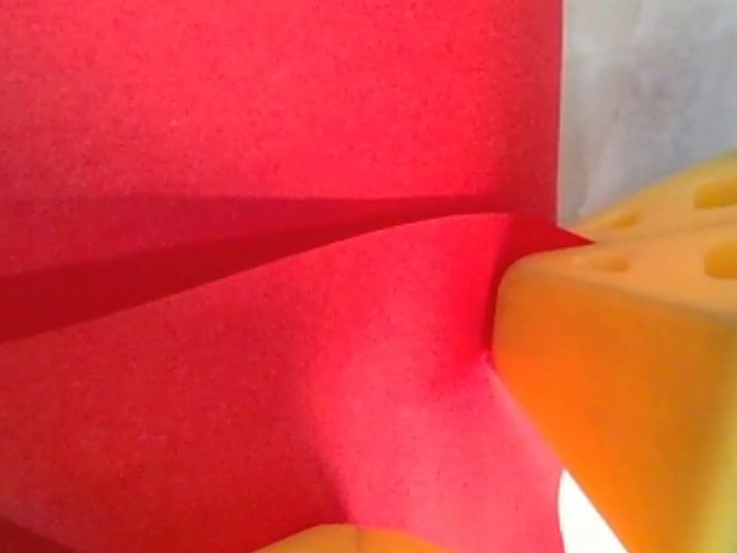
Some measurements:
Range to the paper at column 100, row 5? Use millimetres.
Depth: 68 mm.

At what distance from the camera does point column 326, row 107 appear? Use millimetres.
Roughly 84 mm.

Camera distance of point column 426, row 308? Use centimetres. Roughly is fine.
About 10 cm from the camera.

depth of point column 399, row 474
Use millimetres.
Looks like 103 mm.

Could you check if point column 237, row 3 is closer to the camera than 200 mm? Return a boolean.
True

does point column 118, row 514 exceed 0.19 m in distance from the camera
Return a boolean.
False

